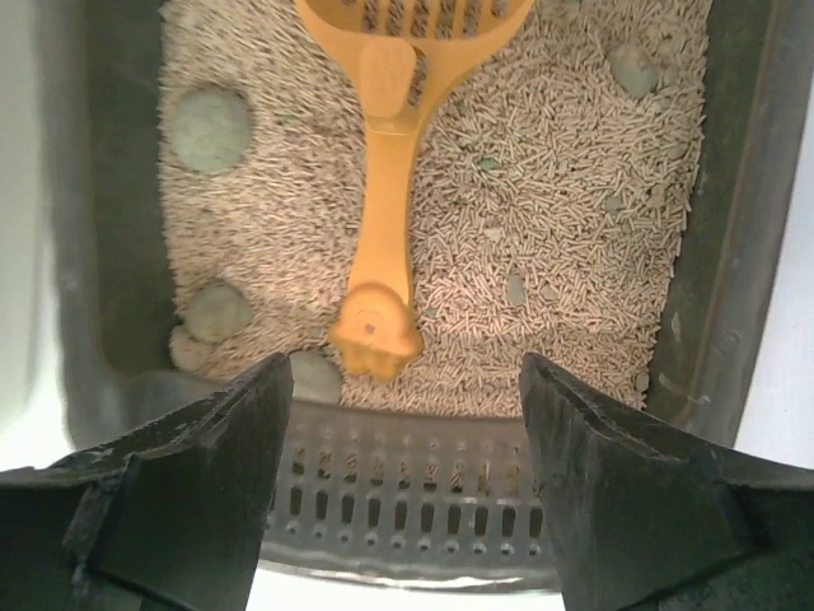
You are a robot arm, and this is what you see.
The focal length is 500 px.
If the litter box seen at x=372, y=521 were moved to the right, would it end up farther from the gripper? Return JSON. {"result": false}
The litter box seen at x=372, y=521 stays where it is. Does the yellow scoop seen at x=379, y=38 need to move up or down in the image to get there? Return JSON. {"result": "down"}
